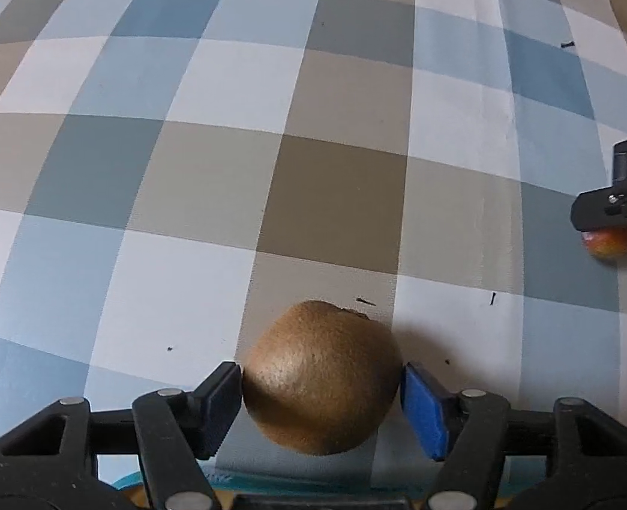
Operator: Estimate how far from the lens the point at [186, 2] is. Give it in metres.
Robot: 0.260
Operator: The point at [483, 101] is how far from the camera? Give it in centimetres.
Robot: 24.2
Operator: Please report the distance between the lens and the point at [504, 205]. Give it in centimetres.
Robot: 21.8
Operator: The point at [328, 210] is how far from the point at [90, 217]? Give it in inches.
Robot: 4.7
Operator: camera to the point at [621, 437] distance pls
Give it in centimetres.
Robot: 7.1
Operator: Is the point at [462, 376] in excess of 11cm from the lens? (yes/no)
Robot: yes
